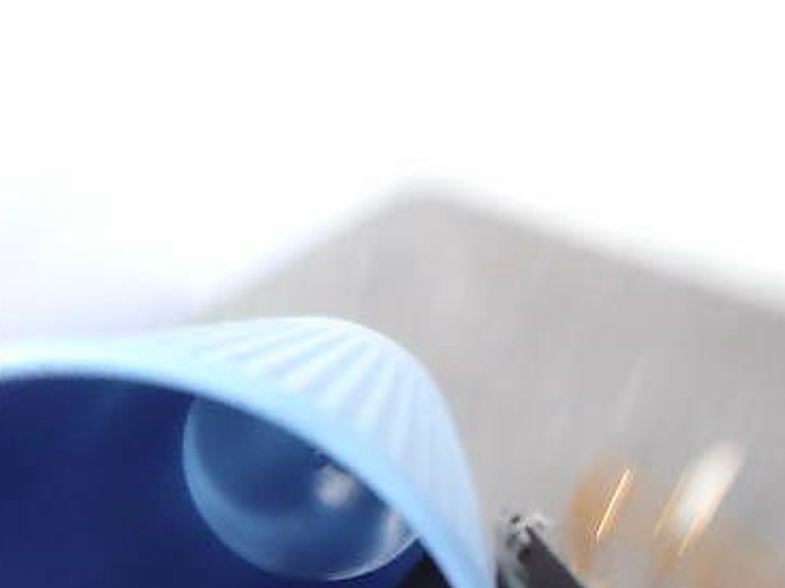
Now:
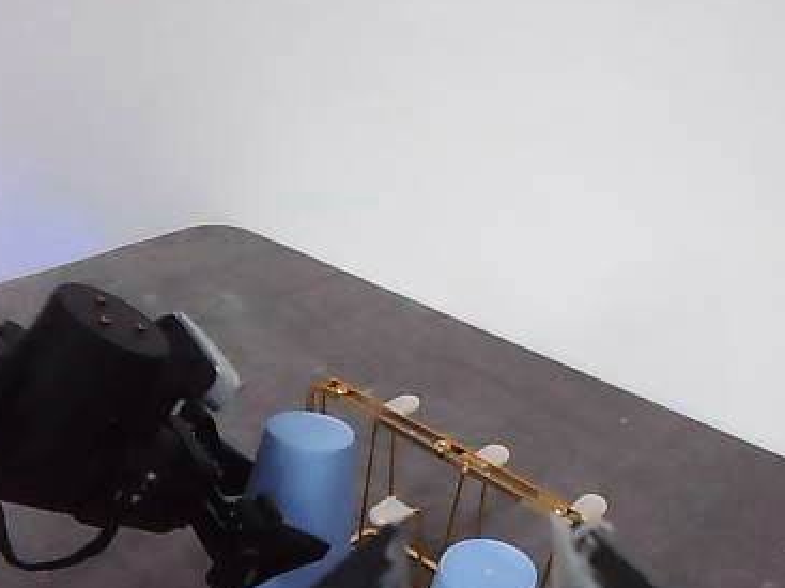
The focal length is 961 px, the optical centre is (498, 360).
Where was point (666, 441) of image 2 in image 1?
out of view
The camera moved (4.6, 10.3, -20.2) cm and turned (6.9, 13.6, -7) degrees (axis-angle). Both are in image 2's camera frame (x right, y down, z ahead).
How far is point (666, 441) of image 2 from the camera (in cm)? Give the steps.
Same point in image 1: out of view, so can't triangulate
Depth ≈ 94.2 cm
